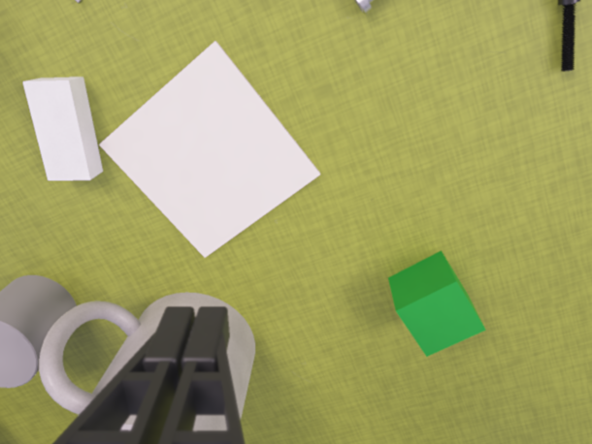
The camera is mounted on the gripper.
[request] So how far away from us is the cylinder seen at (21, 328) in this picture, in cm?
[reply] 26.0 cm
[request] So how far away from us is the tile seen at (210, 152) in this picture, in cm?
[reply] 25.6 cm
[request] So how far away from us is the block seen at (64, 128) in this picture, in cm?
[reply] 24.3 cm
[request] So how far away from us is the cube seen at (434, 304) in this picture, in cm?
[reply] 24.8 cm
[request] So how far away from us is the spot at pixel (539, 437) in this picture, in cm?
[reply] 32.6 cm
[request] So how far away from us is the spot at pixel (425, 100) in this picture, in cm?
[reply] 24.1 cm
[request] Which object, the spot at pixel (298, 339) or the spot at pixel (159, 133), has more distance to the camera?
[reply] the spot at pixel (298, 339)
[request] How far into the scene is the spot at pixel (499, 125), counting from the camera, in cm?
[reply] 24.3 cm
